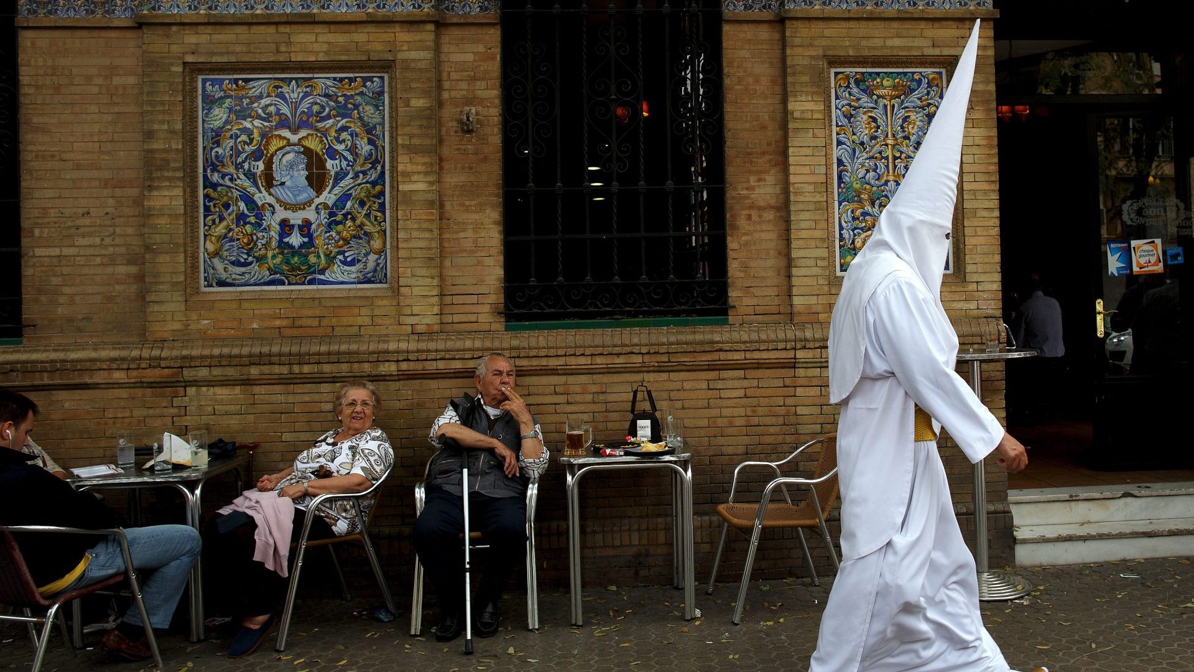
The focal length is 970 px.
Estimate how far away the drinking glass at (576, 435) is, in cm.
572.7
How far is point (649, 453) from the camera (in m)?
5.637
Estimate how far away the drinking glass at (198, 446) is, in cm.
566.4
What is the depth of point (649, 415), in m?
5.922
